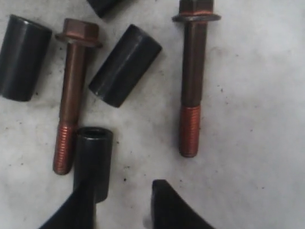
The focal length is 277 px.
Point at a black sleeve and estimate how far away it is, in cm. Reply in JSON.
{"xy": [93, 162], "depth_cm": 12.8}
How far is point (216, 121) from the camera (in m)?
0.140
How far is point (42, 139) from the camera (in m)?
0.139
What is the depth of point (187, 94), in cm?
12.7
